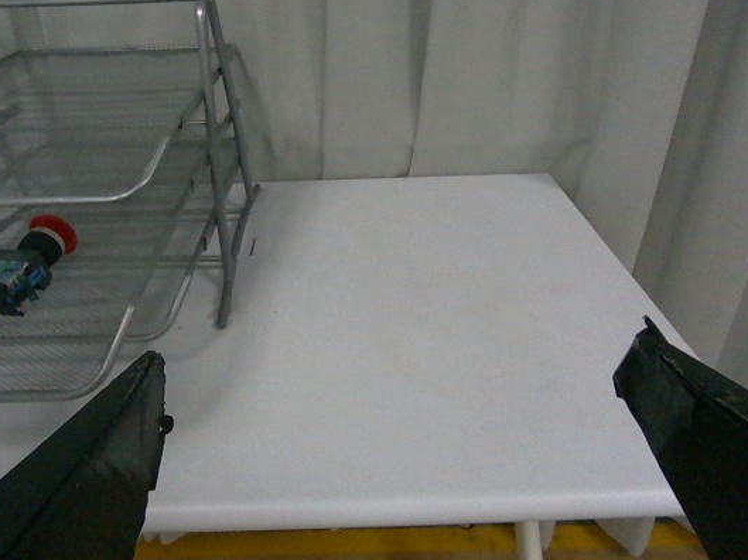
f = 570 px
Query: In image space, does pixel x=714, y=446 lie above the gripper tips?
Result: no
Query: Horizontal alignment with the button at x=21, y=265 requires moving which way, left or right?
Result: left
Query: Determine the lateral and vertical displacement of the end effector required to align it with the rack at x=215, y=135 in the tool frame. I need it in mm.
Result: left 107 millimetres, then down 109 millimetres
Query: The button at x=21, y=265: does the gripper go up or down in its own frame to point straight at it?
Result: down
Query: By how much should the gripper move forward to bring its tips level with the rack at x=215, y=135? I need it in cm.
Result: roughly 39.6 centimetres
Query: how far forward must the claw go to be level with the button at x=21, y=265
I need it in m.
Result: roughly 0.269 metres
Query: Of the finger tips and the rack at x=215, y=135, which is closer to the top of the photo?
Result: the rack at x=215, y=135
